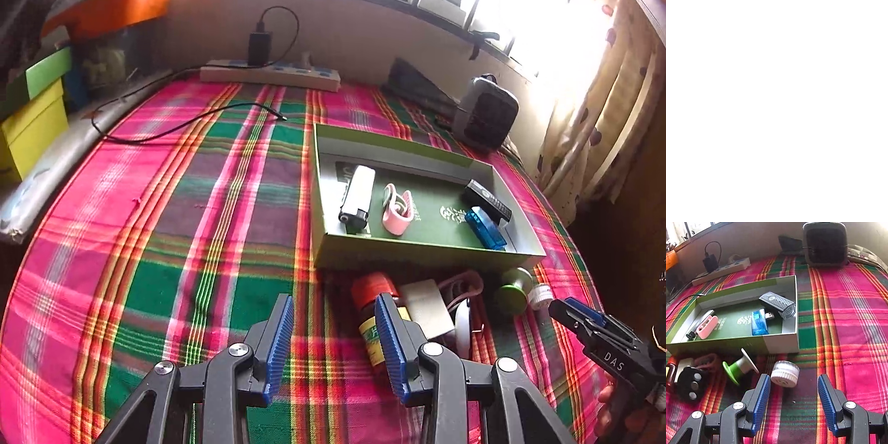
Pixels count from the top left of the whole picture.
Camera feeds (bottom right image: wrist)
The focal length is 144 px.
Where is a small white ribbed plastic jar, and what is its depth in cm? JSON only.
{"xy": [784, 372], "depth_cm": 13.6}
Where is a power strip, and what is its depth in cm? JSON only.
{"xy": [721, 268], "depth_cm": 44.1}
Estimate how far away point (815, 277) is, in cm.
30.6
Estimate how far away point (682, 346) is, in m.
0.176
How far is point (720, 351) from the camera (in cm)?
17.8
